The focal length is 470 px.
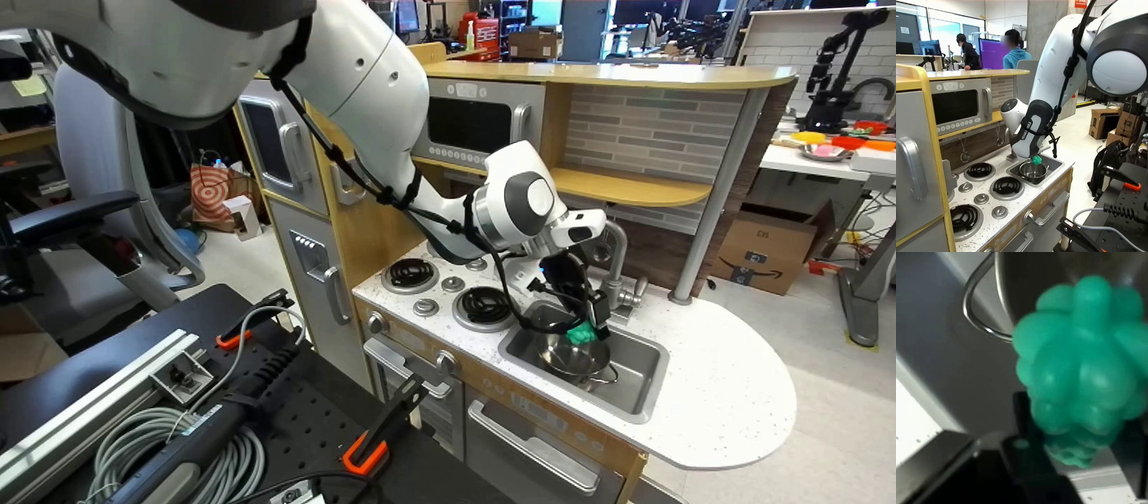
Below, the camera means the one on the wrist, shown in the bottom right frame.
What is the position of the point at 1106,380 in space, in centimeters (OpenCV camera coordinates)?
(2.3, 0.1, 13.2)

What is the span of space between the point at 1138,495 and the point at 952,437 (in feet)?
0.202

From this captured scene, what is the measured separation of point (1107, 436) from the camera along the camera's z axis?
14.6 cm

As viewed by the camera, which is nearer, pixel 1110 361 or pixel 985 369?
pixel 1110 361

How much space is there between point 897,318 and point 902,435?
0.089 m

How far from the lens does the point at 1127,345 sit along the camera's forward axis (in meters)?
0.136

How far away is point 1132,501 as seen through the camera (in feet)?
0.833

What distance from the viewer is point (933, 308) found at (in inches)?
10.37

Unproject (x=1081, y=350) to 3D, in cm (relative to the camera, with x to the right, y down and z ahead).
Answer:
(1.7, -0.8, 13.7)

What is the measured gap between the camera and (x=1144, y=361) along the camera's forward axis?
13.5 cm

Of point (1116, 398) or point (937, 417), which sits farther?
point (937, 417)

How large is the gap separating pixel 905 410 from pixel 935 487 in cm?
18.1

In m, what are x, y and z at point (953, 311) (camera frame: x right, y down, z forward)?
(-0.040, -0.039, 0.273)

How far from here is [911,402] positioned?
0.885 ft

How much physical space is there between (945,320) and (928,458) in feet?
0.526

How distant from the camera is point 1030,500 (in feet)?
0.313

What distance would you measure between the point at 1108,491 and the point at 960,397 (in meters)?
0.096

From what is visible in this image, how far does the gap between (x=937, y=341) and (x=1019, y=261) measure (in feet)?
0.262

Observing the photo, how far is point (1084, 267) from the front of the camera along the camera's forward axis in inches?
8.98

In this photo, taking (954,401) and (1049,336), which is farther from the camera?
(954,401)

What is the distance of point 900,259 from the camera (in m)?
0.254
